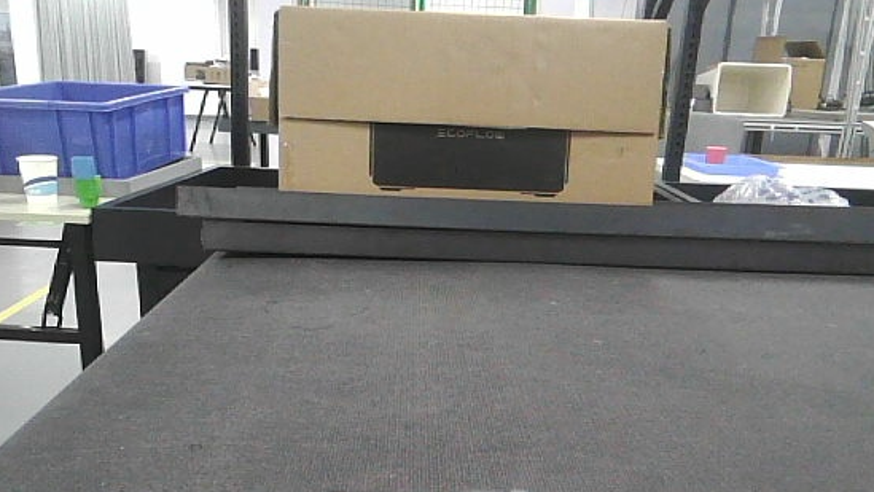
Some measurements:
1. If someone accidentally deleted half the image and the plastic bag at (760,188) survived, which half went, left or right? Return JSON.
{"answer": "left"}
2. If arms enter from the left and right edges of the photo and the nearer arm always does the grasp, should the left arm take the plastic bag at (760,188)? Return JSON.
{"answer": "no"}
